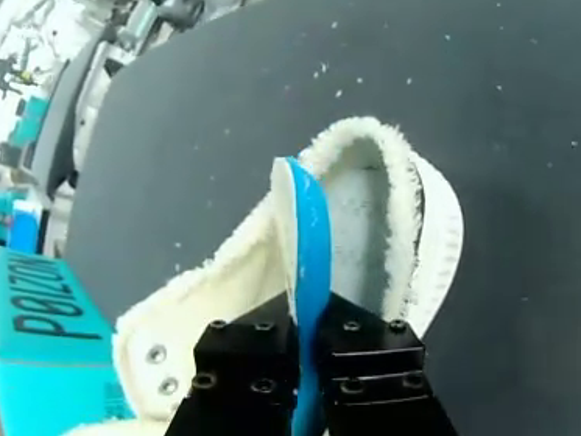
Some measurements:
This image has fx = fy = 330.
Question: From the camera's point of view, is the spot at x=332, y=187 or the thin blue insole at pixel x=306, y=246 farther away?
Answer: the spot at x=332, y=187

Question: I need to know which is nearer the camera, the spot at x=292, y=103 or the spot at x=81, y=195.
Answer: the spot at x=292, y=103

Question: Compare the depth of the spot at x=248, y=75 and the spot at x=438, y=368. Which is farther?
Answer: the spot at x=248, y=75

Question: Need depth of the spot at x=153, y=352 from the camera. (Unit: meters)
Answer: 0.125 meters

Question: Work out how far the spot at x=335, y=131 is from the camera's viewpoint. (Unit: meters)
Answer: 0.135 meters

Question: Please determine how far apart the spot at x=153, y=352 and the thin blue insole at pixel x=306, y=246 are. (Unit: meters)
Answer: 0.084 meters

